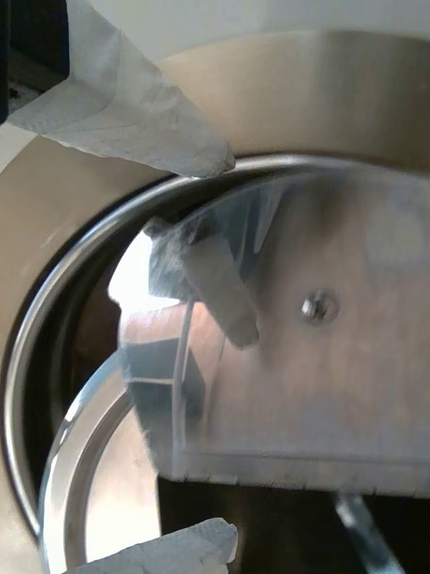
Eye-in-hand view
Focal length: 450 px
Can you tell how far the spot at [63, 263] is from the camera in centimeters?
17.3 cm.

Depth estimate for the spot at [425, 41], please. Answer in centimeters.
14.3 cm.

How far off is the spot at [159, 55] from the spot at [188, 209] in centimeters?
5.2 cm.

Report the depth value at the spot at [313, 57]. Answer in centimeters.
14.9 cm.

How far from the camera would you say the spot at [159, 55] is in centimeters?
15.6 cm.

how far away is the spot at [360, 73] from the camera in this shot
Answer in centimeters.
14.8 cm.

